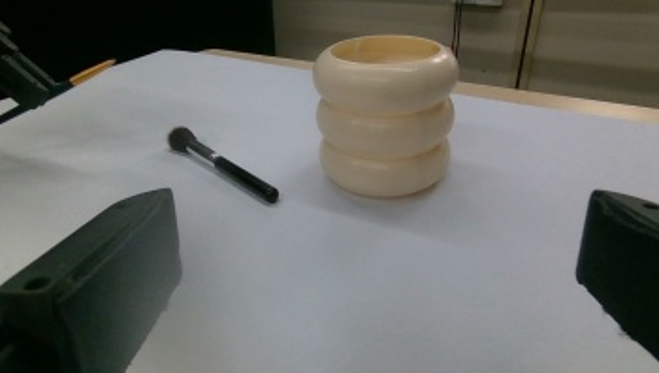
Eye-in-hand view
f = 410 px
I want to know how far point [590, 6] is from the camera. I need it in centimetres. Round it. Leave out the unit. 125
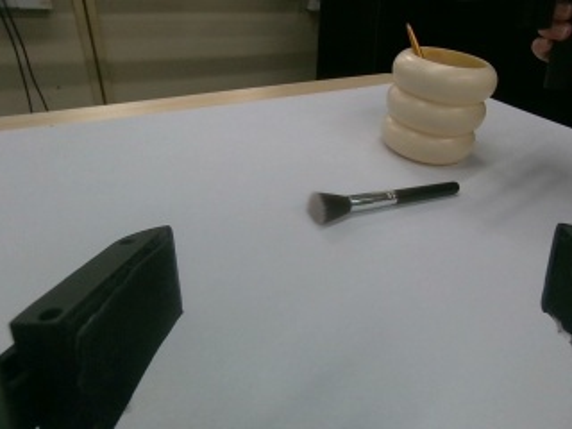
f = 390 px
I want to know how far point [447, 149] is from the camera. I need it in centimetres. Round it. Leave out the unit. 38
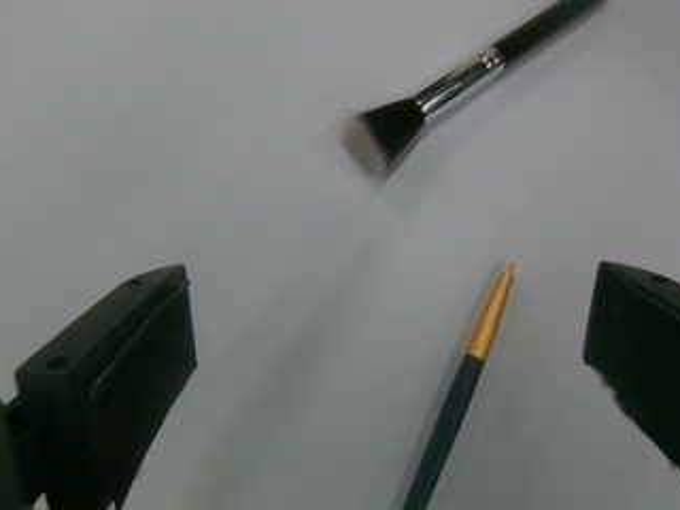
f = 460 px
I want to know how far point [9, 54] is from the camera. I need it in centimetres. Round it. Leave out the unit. 20
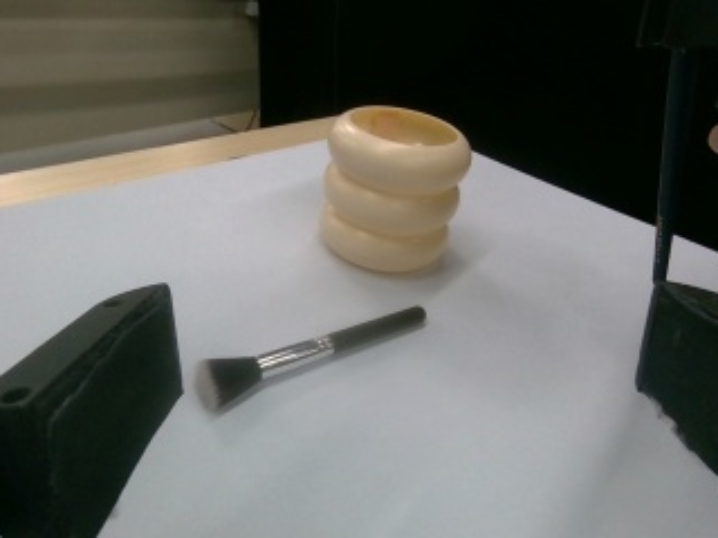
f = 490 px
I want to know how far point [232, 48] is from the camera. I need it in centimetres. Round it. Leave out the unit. 164
